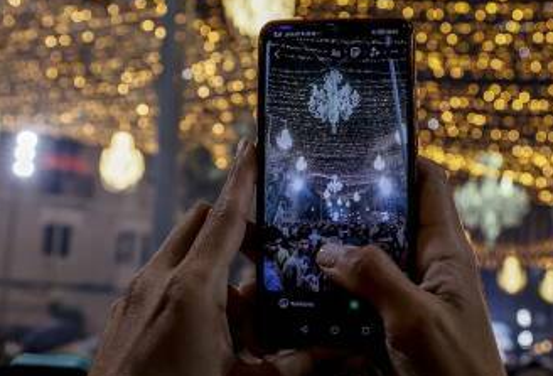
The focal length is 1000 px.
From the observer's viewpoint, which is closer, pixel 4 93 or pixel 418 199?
pixel 418 199

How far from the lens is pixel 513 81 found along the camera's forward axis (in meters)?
18.0

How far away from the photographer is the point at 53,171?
40.9 m

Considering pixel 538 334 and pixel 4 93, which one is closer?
pixel 4 93

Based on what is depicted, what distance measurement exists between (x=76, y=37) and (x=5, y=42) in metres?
1.67

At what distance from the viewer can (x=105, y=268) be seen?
4268 cm

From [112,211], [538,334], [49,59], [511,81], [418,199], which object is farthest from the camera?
[538,334]

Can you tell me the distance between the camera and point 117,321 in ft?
3.89

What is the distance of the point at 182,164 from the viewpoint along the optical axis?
1252 inches

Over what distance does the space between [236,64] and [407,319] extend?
1860 cm

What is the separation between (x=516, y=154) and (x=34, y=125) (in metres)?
14.4

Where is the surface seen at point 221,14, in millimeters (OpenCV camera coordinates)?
(-1028, -3253, 18532)

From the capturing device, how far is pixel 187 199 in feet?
115

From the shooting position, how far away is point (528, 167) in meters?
25.5

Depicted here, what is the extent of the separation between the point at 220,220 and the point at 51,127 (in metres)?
28.3

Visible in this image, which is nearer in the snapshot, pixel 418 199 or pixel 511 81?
pixel 418 199

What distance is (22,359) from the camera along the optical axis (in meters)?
1.77

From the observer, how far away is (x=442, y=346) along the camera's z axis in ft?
3.43

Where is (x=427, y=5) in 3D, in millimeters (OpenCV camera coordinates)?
(2557, -3081, 16615)

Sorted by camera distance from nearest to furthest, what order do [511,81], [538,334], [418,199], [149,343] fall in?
[149,343] < [418,199] < [511,81] < [538,334]

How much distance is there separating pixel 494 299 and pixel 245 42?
145 ft

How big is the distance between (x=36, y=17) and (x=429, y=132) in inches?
332

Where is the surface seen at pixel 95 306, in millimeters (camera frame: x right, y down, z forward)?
(-7482, 4835, 42294)
